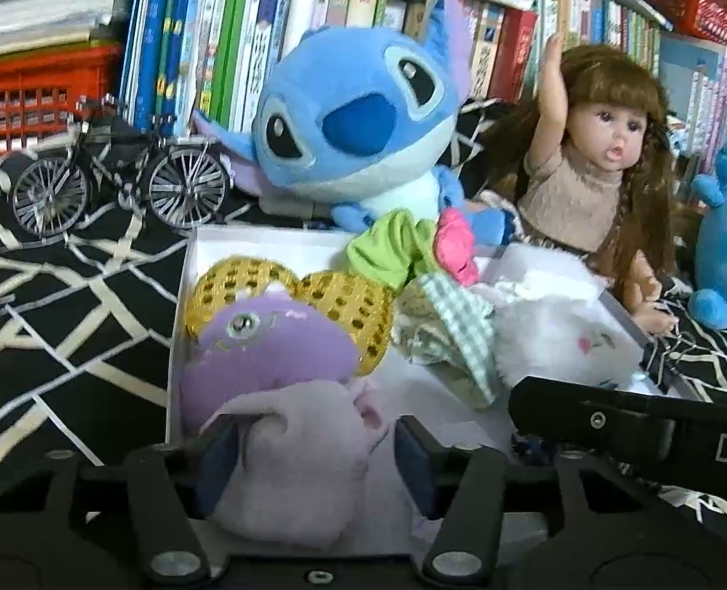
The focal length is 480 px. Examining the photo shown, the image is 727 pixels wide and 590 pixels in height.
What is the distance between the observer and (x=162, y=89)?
35.0 cm

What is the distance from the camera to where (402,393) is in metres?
0.249

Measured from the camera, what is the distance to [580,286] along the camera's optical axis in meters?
0.314

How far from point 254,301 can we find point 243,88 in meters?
0.249

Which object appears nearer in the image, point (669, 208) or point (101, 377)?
point (101, 377)

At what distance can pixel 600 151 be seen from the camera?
1.147 ft

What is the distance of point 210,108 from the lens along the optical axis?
1.242ft

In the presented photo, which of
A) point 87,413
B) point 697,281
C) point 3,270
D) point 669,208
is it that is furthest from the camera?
point 697,281

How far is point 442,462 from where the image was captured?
0.095m

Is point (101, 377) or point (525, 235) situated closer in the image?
point (101, 377)

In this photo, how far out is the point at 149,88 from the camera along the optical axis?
0.345 metres

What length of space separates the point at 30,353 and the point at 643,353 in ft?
1.271

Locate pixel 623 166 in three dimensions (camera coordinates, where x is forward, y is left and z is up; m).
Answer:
(0.358, -0.225, 0.110)

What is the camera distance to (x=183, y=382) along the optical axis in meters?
0.187

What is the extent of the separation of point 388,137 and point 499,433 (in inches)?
7.52

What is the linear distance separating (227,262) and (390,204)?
0.134m

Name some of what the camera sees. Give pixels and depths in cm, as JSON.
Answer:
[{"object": "Stitch plush", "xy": [355, 124], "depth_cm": 28.7}, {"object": "doll", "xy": [593, 162], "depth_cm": 36.4}, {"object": "white box", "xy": [259, 239], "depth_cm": 30.4}, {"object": "purple plush", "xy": [271, 348], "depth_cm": 19.7}]

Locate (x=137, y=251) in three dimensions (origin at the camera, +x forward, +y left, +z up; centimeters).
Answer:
(31.9, 16.3, 3.2)
